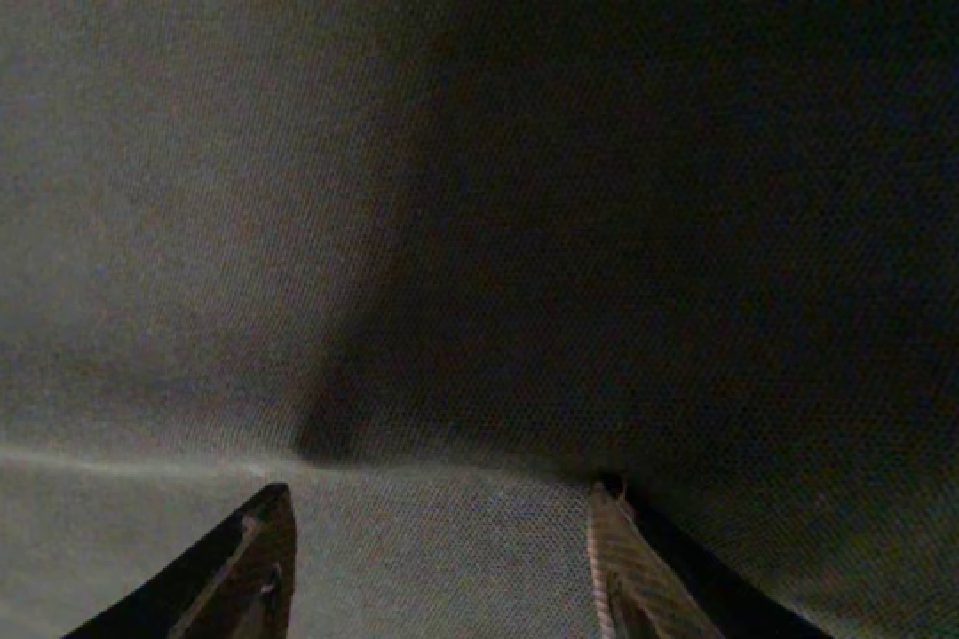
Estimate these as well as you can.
[request] How far past the fingertips, in the pointing direction, is the black fabric at (411, 231)?
[reply] 16 millimetres
[request] vertical offset, wrist-cam image, gripper line to the black fabric at (411, 231)
[reply] Up 46 millimetres
[request] L/R offset to the black fabric at (411, 231) from the tips?
[reply] Left 5 millimetres
